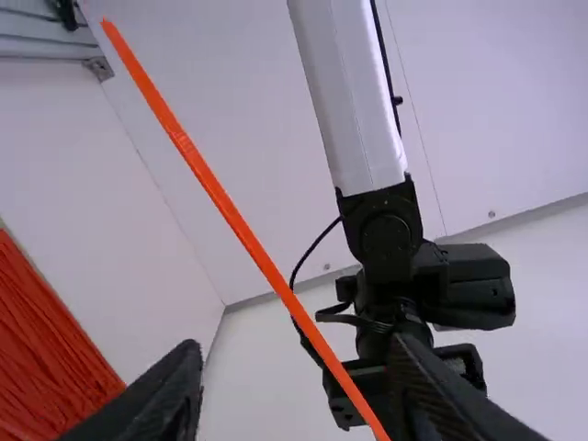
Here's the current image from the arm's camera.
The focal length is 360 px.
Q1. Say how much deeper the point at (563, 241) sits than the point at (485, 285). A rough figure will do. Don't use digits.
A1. Fifty centimetres

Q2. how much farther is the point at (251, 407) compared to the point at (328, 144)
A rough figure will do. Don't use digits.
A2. Forty-two centimetres

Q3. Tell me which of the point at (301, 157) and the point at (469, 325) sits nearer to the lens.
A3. The point at (469, 325)

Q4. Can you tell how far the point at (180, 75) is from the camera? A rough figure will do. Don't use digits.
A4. Seventy-five centimetres

